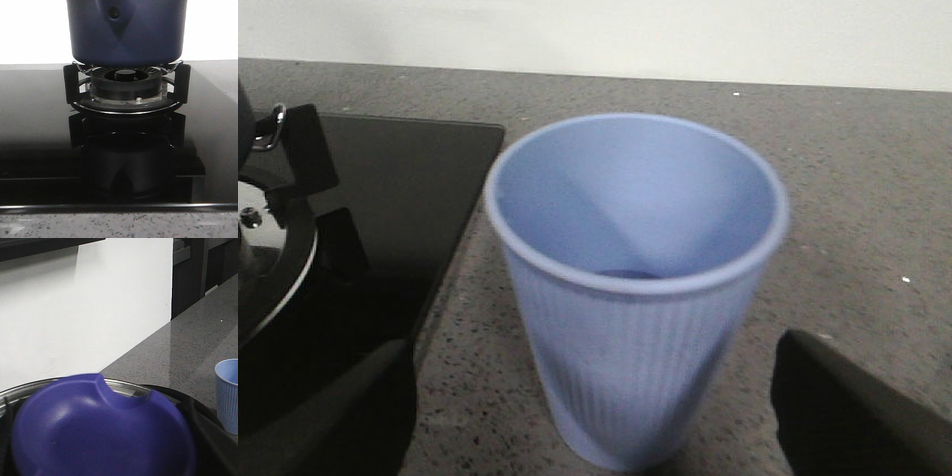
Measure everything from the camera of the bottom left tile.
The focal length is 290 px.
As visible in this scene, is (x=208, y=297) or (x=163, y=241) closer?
(x=163, y=241)

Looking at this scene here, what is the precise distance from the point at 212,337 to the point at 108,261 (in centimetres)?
37.3

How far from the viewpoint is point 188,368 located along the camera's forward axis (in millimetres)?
676

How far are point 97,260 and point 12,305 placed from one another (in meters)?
0.211

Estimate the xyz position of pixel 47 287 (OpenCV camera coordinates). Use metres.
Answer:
(-0.124, -0.119, 0.487)

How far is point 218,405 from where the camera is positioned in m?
0.496

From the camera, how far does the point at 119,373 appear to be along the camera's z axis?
2.181ft

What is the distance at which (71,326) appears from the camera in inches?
22.18

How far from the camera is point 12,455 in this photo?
7.7 centimetres

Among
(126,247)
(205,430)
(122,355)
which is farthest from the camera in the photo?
(122,355)

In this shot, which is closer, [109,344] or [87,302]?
[87,302]

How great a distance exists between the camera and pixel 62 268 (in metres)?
0.502

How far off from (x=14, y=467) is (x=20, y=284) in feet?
1.346

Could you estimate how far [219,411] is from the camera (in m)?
0.499

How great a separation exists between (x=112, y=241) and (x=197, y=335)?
1.224 ft

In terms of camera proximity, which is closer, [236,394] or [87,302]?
[236,394]

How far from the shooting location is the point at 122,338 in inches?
28.59

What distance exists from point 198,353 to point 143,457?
677 millimetres

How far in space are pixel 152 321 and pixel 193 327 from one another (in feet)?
0.415

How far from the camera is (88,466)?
3.16 inches

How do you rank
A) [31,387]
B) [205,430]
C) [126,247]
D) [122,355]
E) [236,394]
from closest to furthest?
[205,430]
[31,387]
[236,394]
[126,247]
[122,355]

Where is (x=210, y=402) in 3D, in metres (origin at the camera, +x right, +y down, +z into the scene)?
(0.174, 0.086, 0.569)

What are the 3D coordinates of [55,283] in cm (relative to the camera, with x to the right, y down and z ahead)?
(-11.2, -13.0, 50.0)
